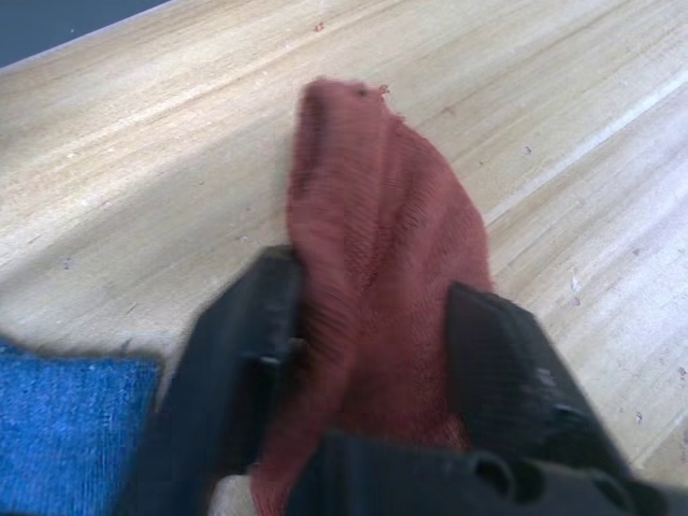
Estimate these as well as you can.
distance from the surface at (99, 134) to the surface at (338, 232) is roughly 89 mm
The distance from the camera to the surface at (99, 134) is 131 mm.
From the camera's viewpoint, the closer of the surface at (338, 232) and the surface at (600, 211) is the surface at (338, 232).
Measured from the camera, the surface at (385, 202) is 101 mm away.
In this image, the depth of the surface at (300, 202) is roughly 98 mm.
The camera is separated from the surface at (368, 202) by 97 mm.
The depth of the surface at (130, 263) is 122 mm.
